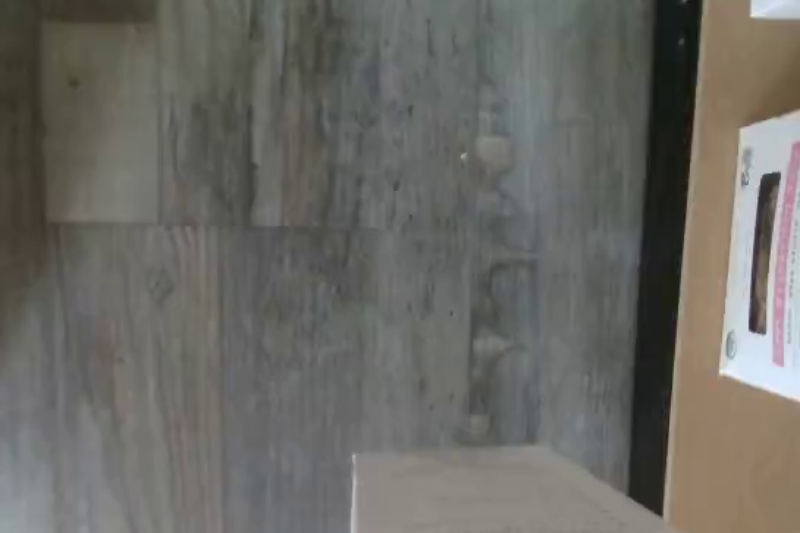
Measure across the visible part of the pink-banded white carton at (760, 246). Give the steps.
Physical size: about 12.0 cm
Endpoints: (760, 122), (760, 388)
Apparent size = 388 - 122 = 266 px
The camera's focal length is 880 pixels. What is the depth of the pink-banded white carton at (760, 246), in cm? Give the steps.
Depth = focal length * physical size / apparent size = 880 * 12.0 / 266 = 39.7 cm
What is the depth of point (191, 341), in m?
0.51
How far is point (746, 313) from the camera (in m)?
0.41
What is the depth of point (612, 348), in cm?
51.1
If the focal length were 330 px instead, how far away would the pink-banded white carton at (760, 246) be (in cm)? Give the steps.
Depth = focal length * physical size / apparent size = 330 * 12.0 / 266 = 14.9 cm
